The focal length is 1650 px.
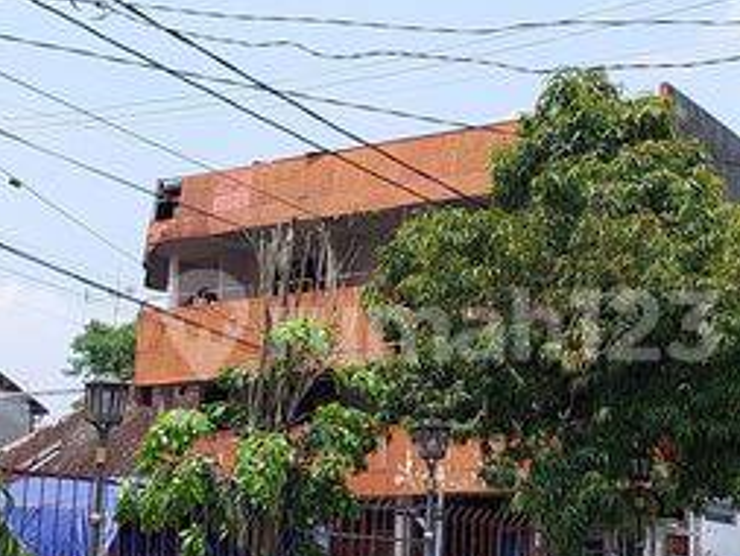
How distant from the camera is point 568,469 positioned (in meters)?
14.6

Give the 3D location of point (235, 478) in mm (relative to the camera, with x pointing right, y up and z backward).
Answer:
(-1003, -1501, -12367)

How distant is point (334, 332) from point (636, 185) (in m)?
3.85

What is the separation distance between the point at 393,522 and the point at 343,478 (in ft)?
18.8

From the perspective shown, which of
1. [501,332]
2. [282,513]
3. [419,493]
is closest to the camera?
[282,513]

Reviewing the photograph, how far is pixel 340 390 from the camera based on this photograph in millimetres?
15595

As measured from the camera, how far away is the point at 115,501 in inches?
567

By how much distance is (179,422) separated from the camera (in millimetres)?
12294

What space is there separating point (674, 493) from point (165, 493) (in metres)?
5.33

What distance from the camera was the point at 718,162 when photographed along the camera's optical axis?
30.8 m

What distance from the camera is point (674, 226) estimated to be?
49.9ft

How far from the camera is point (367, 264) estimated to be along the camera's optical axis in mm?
33427

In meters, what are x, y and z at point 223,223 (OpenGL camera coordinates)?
(-2.98, 1.10, -33.98)

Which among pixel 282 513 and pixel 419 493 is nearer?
pixel 282 513

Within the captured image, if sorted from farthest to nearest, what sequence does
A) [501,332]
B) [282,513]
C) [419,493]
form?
[419,493] → [501,332] → [282,513]

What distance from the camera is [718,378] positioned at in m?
14.5

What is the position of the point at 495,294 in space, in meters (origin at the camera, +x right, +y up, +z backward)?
(1.15, -0.15, -15.07)

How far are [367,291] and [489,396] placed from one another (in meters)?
2.01

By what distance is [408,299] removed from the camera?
15788mm

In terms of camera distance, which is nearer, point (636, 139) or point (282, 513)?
point (282, 513)

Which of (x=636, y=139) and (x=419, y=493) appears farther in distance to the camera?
(x=419, y=493)

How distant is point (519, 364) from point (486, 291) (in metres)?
0.74

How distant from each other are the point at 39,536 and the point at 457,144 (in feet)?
56.2
